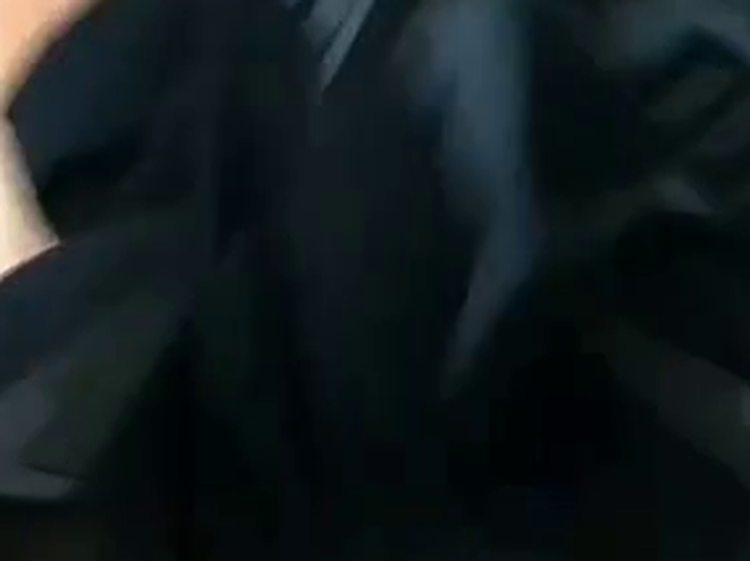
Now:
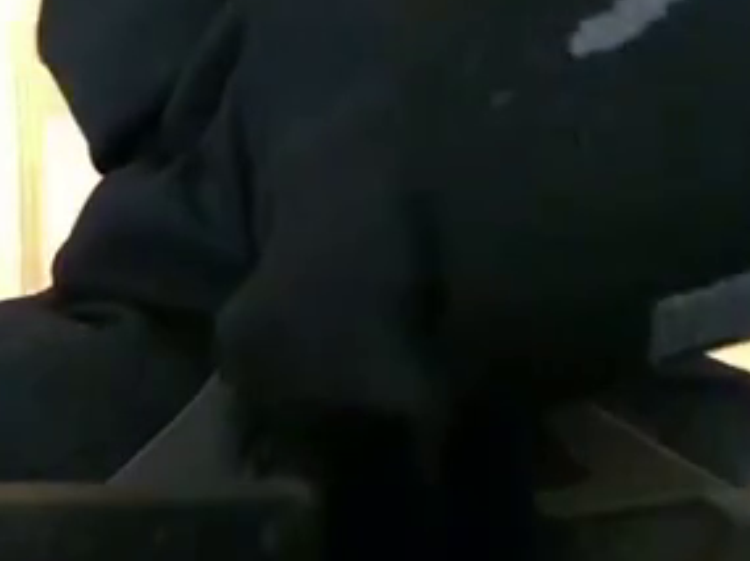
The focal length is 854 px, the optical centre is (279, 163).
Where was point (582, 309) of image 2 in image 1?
moved
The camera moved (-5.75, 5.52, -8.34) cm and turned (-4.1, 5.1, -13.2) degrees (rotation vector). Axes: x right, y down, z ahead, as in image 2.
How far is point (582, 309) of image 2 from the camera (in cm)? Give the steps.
Same point in image 1: it moved, so can't triangulate
Depth by eye: about 7.1 cm
